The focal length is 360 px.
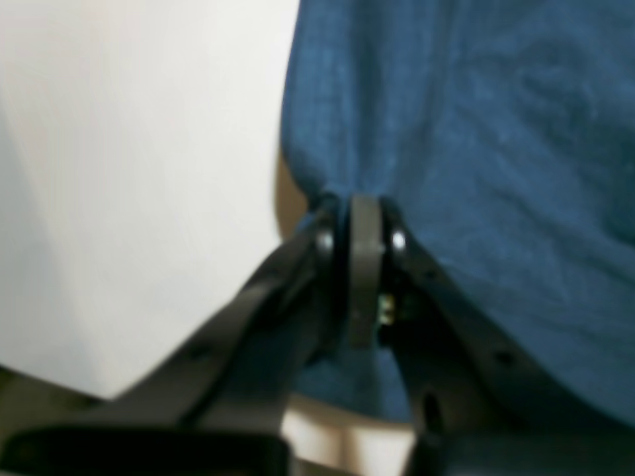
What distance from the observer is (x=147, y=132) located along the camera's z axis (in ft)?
0.551

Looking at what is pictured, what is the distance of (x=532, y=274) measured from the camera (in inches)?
5.46

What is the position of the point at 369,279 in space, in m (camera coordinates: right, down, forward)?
(0.014, 0.011, 0.097)

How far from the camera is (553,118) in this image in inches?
5.54

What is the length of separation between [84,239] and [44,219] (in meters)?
0.020

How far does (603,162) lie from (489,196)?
51 millimetres

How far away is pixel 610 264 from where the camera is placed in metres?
0.137

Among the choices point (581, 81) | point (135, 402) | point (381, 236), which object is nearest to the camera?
point (135, 402)

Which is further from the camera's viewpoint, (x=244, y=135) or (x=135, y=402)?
(x=244, y=135)

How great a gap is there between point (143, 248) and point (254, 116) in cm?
7.6

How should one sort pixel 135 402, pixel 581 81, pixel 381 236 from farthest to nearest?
pixel 581 81 > pixel 381 236 > pixel 135 402

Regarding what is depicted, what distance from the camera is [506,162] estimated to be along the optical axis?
5.58 inches

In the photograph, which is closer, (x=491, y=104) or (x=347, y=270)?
(x=347, y=270)

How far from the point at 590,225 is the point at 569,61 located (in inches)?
2.73

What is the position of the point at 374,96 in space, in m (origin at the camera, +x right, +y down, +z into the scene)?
(0.023, -0.056, 0.140)

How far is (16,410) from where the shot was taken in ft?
3.172

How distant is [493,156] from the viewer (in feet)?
0.465

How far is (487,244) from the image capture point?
0.140m

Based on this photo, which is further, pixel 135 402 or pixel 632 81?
pixel 632 81

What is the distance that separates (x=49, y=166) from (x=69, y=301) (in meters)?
0.061

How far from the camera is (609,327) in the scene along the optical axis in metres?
0.137

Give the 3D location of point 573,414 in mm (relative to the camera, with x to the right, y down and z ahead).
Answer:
(38, 26, 49)

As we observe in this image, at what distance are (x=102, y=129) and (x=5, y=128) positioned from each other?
0.147ft
